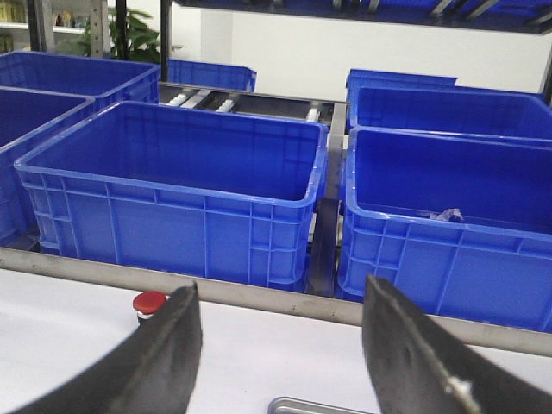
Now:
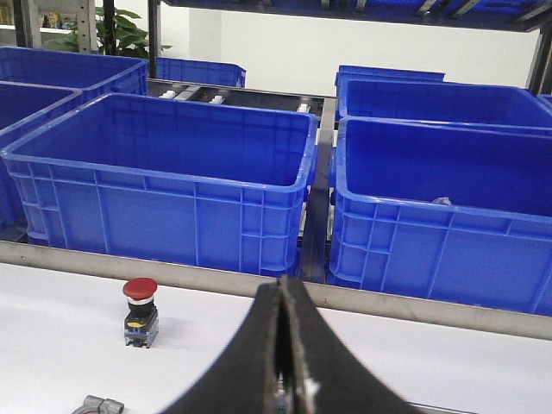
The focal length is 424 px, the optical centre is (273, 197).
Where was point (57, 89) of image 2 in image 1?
[70, 96]
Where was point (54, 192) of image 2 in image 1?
[66, 203]
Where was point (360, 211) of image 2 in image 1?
[369, 227]
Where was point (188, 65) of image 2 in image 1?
[199, 67]
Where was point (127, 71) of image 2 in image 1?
[139, 77]
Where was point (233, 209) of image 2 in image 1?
[242, 222]
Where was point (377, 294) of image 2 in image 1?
hidden
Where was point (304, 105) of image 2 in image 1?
[314, 110]
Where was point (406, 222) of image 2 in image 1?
[416, 239]
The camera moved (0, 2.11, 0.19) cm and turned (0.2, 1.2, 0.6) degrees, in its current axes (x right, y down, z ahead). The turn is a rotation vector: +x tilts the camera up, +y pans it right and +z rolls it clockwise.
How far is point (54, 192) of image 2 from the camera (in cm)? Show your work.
In image 1: (66, 203)
Lens distortion: small
With the camera's turn undone = (66, 203) rotated by (-0.2, -1.2, -0.6) degrees = (55, 207)
Shift in y = 207 − 192 = 15 px
Pixels from centre = 207 − 197 = 10 px
Depth = (focal length × move down − pixels from centre × move ahead) ÷ shift = (424 × 2.11 − 10 × 0.19) ÷ 15 = (894.64 − 1.9) ÷ 15 = 892.74 ÷ 15 = 59.5 cm
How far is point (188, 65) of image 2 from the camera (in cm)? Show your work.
In image 1: (199, 67)
Lens distortion: small
With the camera's turn undone = (199, 67) rotated by (-0.2, -1.2, -0.6) degrees = (189, 69)
Shift in y = 69 − 65 = 4 px, too small to triangulate
Estimated depth ≈ 217.9 cm
